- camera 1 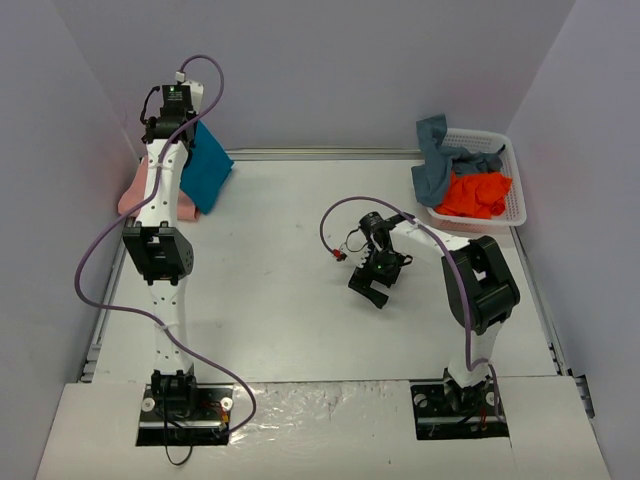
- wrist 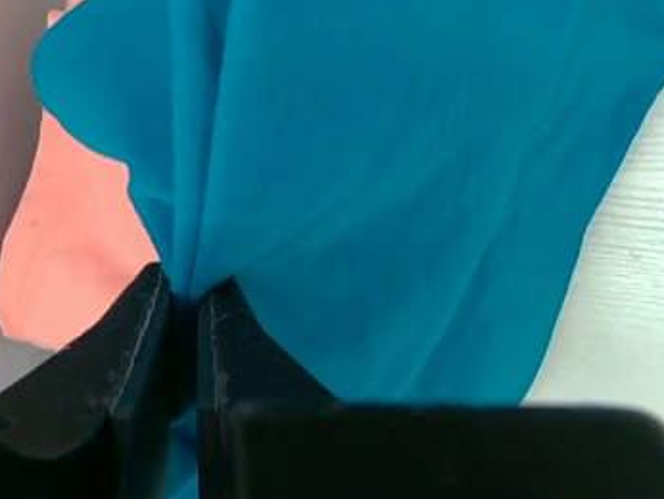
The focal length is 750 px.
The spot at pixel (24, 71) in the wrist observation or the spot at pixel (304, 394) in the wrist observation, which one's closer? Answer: spot at pixel (304, 394) in the wrist observation
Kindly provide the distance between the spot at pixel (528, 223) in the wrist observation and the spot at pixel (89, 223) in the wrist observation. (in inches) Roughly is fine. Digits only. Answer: 9
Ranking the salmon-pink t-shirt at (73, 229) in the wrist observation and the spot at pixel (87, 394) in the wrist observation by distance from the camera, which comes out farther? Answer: salmon-pink t-shirt at (73, 229) in the wrist observation
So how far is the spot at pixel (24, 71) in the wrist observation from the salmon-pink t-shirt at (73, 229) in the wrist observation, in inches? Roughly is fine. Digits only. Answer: 5
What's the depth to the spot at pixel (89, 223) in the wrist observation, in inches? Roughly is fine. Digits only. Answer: 15
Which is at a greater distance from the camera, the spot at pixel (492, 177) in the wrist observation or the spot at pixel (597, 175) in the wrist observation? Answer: spot at pixel (597, 175) in the wrist observation
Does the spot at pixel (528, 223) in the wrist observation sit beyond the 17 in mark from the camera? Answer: No
